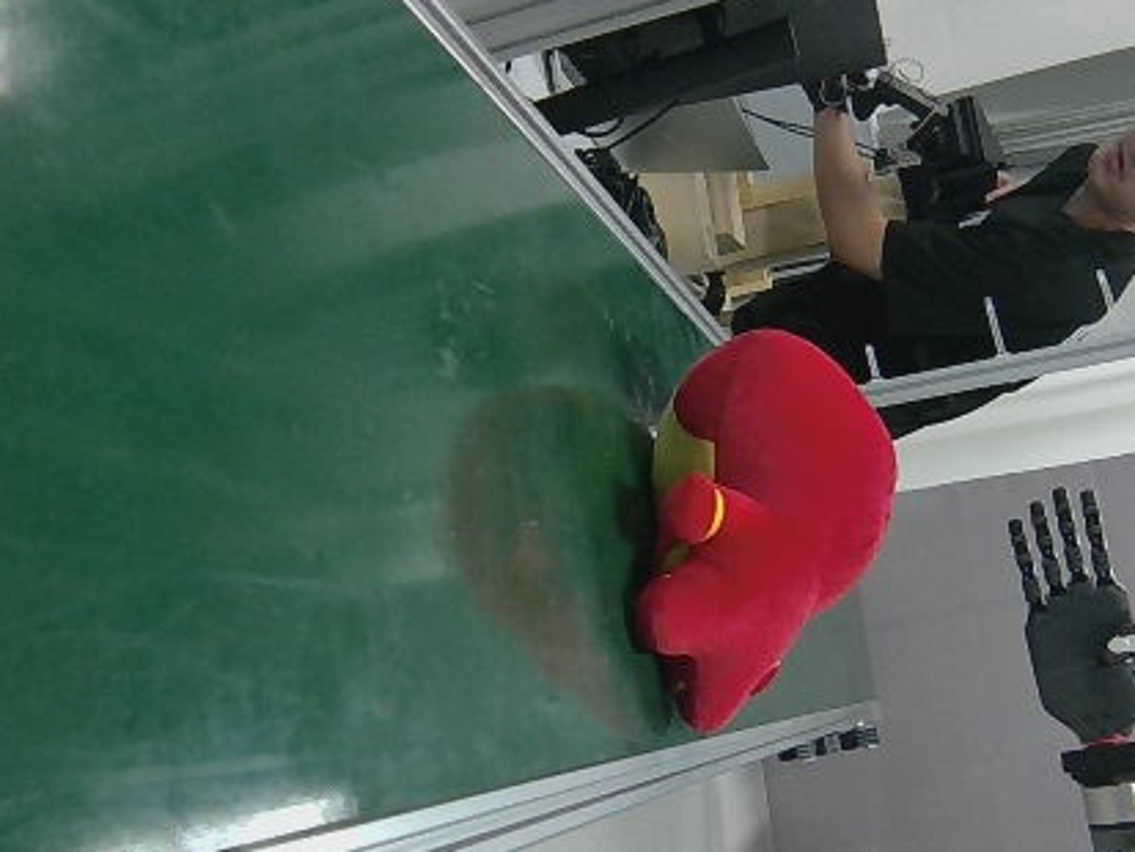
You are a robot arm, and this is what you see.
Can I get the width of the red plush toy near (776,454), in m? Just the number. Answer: 0.111
